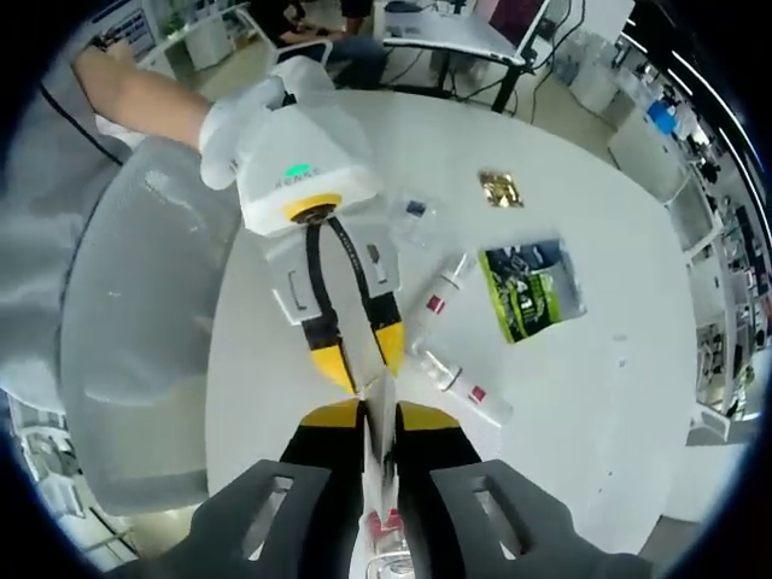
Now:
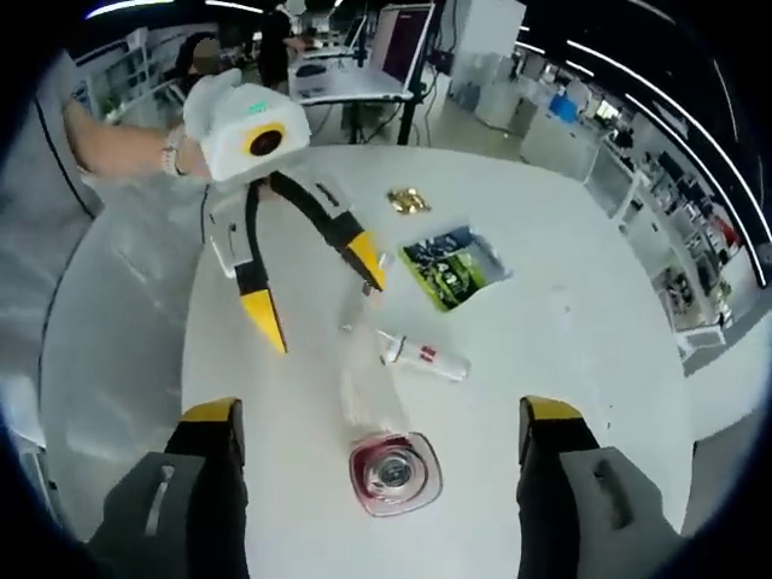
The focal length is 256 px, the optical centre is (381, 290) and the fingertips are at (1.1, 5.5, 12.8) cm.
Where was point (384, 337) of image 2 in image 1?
[438, 367]
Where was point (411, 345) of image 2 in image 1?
[463, 383]
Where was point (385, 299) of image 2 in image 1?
[451, 316]
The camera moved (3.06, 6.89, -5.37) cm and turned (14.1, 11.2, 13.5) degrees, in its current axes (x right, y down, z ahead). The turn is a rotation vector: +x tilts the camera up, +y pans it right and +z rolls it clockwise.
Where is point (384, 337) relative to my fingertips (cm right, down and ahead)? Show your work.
Same point in image 1: (438, 367)
Lens distortion: small
With the camera's turn undone = (438, 367) rotated by (-14.1, -11.2, -13.5) degrees = (416, 427)
Parallax in y = 427 - 337 = 90 px
Pixels from centre = 427 - 290 = 137 px
Depth = (focal length × move down - pixels from centre × move ahead) / parallax = (256 × 6.89 - 137 × (-5.37)) / 90 = (1763.84 - (-735.69)) / 90 = 2499.53 / 90 = 27.8 cm
Right of the camera = (x - centre x) × depth / focal length = (384 - 381) × 27.8 / 256 = 0.3 cm
Down from the camera = (y - centre y) × depth / focal length = (337 - 290) × 27.8 / 256 = 5.1 cm
Offset = (right, down, depth) - fingertips = (0.3, 5.1, 27.8) - (1.1, 5.5, 12.8) = (-0.8, -0.4, 15.0) cm
Is that point where the fingertips would close? no
